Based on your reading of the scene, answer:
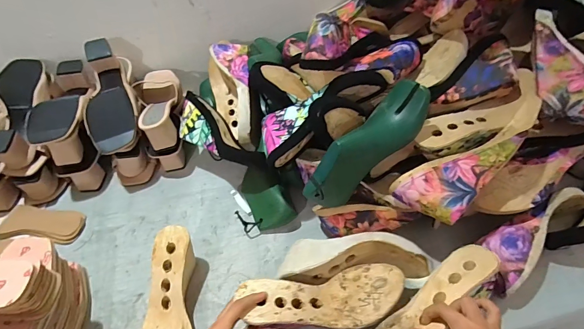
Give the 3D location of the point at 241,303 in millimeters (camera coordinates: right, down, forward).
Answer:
(-67, 184, 455)

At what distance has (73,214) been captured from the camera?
0.68 metres

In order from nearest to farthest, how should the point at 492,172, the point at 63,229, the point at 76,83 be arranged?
the point at 492,172
the point at 63,229
the point at 76,83

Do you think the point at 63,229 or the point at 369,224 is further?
the point at 63,229

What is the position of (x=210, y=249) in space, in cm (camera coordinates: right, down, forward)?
(-14.8, 15.4, 62.3)

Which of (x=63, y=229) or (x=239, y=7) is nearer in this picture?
(x=63, y=229)

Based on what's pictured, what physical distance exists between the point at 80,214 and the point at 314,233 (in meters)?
0.47

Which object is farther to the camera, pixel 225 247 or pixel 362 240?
pixel 225 247

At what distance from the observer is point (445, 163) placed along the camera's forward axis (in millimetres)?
490

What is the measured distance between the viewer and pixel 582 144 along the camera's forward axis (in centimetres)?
52.6

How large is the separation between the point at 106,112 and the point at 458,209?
71.5 cm

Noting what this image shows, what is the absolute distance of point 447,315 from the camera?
1.381ft

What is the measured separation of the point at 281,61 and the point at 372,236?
0.41m

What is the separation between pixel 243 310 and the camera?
45.3 cm

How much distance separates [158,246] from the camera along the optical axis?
0.54 meters

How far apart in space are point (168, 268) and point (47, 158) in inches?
14.50

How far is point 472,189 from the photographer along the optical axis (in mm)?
470

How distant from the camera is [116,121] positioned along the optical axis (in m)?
0.77

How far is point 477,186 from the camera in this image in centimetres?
47.2

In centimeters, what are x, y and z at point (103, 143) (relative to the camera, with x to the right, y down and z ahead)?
(-34.4, -3.8, 62.8)

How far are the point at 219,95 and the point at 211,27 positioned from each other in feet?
0.54

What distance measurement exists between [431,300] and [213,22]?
0.70 metres

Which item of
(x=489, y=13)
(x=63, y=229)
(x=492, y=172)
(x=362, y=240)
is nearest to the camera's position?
(x=492, y=172)
